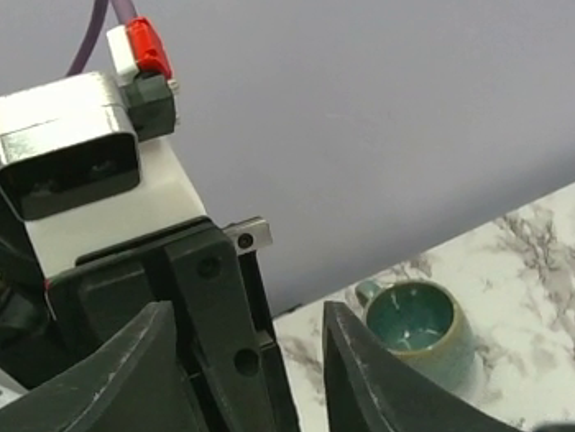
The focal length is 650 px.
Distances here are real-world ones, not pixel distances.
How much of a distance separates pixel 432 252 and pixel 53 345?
1.813ft

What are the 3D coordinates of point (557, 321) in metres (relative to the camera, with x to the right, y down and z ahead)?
(0.275, 0.107, 0.658)

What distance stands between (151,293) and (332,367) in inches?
4.00

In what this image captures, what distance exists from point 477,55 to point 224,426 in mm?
588

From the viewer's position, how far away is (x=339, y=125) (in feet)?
2.27

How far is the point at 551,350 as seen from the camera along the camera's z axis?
634 millimetres

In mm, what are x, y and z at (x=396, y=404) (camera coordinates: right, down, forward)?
(14, 25, 85)

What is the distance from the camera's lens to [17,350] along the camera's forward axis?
12.80 inches

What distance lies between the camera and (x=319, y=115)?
0.68 m

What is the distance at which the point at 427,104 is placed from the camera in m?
0.71

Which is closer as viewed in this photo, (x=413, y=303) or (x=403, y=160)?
(x=413, y=303)

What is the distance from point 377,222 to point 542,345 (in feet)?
0.78

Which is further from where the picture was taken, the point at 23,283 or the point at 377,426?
the point at 23,283

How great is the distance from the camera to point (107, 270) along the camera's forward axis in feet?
0.67

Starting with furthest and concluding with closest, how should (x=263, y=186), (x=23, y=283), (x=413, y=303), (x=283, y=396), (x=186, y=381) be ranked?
(x=263, y=186) > (x=413, y=303) > (x=23, y=283) > (x=283, y=396) > (x=186, y=381)

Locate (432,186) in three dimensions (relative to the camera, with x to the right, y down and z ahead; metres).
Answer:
(0.173, -0.035, 0.774)

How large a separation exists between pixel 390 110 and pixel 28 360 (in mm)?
482

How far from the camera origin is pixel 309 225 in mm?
757

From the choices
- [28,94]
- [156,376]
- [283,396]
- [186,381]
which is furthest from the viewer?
[283,396]

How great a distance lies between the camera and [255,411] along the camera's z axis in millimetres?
200

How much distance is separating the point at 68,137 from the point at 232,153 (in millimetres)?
500

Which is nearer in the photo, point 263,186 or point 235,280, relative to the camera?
point 235,280

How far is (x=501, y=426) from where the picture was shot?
0.08 m
